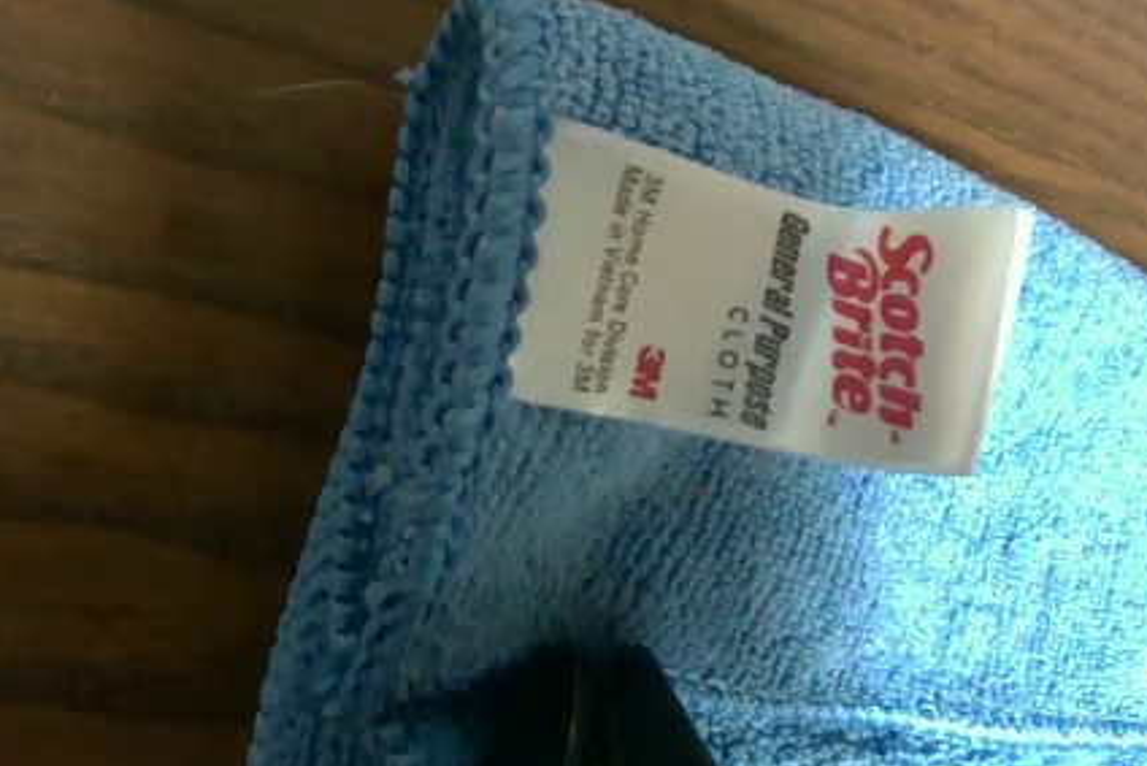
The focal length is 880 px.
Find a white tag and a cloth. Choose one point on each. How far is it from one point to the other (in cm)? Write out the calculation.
White tag: at (753, 318), depth: about 8.6 cm
Cloth: at (1083, 656), depth: about 12.8 cm
Difference in the image plane: about 7.4 cm
Depth difference = 12.8 - 8.6 = 4.2 cm
Distance = sqrt(difference in the image plane^2 + depth difference^2) = sqrt(7.4^2 + 4.2^2) = 8.5 cm
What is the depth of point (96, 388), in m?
0.076
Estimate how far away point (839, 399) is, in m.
0.091
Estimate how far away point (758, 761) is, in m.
0.103
